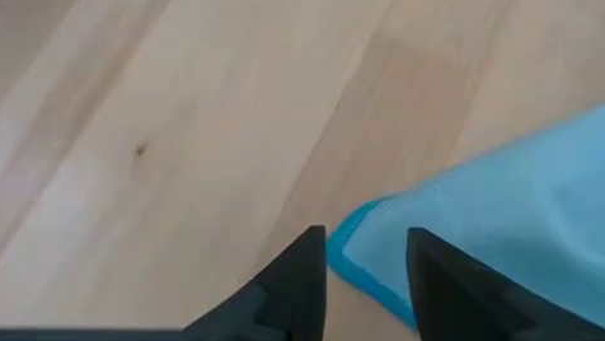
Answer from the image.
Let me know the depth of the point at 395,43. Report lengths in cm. 17.0
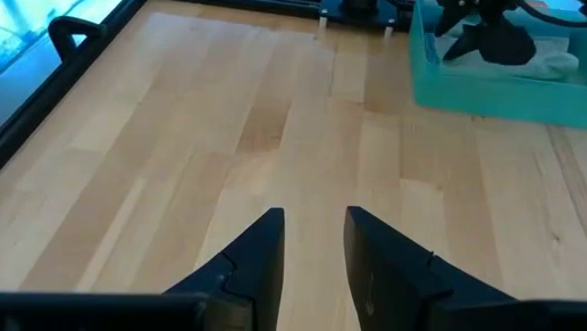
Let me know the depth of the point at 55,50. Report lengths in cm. 58.0
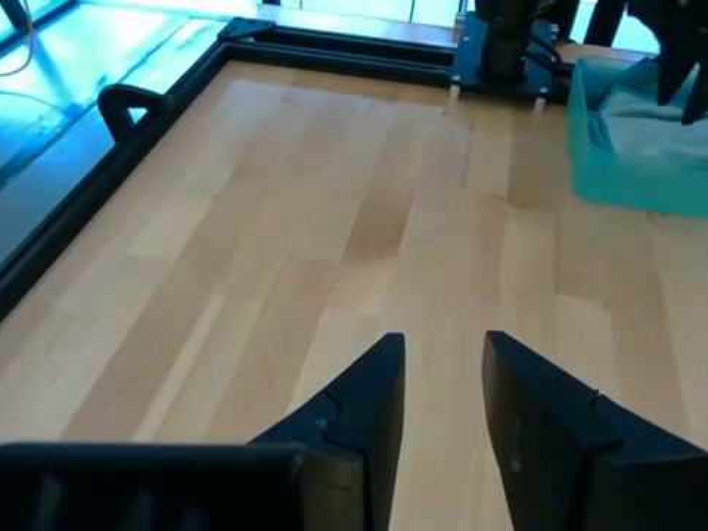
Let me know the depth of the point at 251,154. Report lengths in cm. 53.7
